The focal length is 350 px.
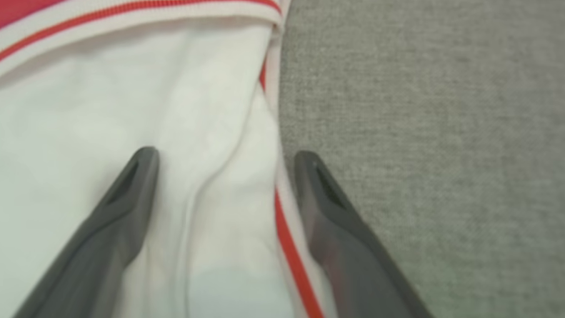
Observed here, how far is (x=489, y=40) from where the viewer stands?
0.12 m

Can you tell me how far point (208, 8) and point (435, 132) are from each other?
0.07 m

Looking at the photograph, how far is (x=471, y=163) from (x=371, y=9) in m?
0.06

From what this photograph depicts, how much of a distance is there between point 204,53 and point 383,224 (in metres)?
0.07

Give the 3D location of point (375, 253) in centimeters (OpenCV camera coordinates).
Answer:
(1.8, 1.9, 7.5)

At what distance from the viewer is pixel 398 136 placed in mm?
102

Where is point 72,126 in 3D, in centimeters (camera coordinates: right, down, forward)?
(-6.1, -1.0, 9.5)

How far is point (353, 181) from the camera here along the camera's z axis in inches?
3.82

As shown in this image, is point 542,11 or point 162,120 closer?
point 162,120

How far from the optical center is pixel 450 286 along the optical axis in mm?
90

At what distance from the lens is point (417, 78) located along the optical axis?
110 mm

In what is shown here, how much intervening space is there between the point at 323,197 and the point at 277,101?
0.03 meters

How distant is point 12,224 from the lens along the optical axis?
86 mm

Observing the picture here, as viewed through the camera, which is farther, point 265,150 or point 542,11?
point 542,11

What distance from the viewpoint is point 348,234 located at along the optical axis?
7.8cm

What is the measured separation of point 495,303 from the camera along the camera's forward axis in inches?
3.53

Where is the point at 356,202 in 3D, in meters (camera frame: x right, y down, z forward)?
(0.019, 0.011, 0.095)

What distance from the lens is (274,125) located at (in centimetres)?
9.8

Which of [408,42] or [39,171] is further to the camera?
[408,42]

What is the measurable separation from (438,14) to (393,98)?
37 mm
